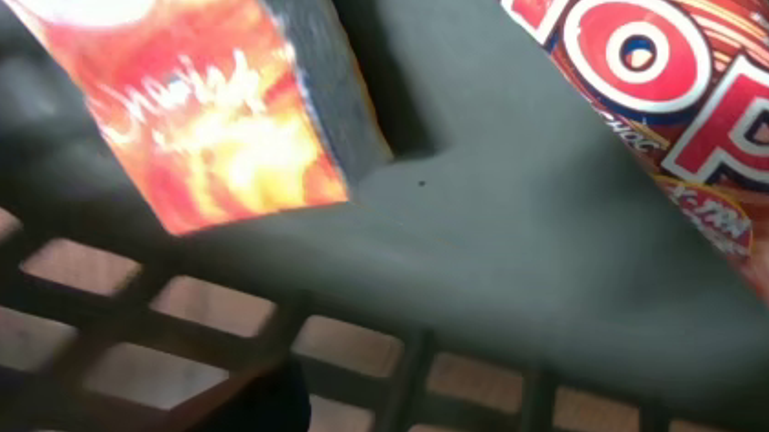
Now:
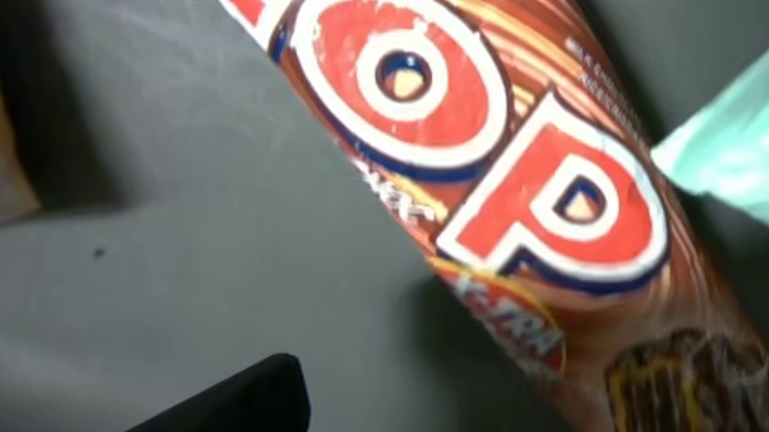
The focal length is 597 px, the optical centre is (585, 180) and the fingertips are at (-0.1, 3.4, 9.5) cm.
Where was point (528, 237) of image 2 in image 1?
[726, 156]
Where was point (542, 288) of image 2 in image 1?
[737, 191]
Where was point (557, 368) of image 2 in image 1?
[746, 246]
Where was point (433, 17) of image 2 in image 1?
[657, 10]
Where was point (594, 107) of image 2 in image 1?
out of view
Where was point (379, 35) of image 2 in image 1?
[621, 27]
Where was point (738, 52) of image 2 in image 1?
out of view
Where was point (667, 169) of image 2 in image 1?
out of view
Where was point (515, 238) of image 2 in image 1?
[717, 158]
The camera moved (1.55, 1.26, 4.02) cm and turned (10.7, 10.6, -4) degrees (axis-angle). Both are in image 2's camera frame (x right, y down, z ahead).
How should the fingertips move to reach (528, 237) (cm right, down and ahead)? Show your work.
In image 1: (726, 156)
Lens distortion: small
With the camera's turn undone = (726, 156) rotated by (-10.7, -10.6, 4) degrees = (611, 274)
Disparity in x = 611 - 528 = 83 px
Pixels from centre = 611 - 585 = 26 px
Depth = (focal length × move right - pixels from centre × move ahead) / disparity = (597 × 1.55 - 26 × 4.02) / 83 = (925.35 - 104.52) / 83 = 820.83 / 83 = 9.9 cm
Right of the camera = (x - centre x) × depth / focal length = (528 - 585) × 9.9 / 597 = -0.9 cm
Down from the camera = (y - centre y) × depth / focal length = (237 - 180) × 9.9 / 597 = 0.9 cm
From the fingertips = (right, down, depth) - fingertips = (-0.9, 0.9, 9.9) - (-0.1, 3.4, 9.5) = (-0.8, -2.5, 0.4) cm
Would closing now pinch that exact spot? no
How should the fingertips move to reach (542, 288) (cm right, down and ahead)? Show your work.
In image 1: (737, 191)
Lens distortion: small
With the camera's turn undone = (737, 191) rotated by (-10.7, -10.6, 4) degrees = (620, 309)
Disparity in x = 620 - 542 = 78 px
Pixels from centre = 620 - 585 = 35 px
Depth = (focal length × move right - pixels from centre × move ahead) / disparity = (597 × 1.55 - 35 × 4.02) / 78 = (925.35 - 140.7) / 78 = 784.65 / 78 = 10.1 cm
Right of the camera = (x - centre x) × depth / focal length = (542 - 585) × 10.1 / 597 = -0.7 cm
Down from the camera = (y - centre y) × depth / focal length = (288 - 180) × 10.1 / 597 = 1.8 cm
From the fingertips = (right, down, depth) - fingertips = (-0.7, 1.8, 10.1) - (-0.1, 3.4, 9.5) = (-0.6, -1.6, 0.6) cm
Would closing now pinch that exact spot? maybe
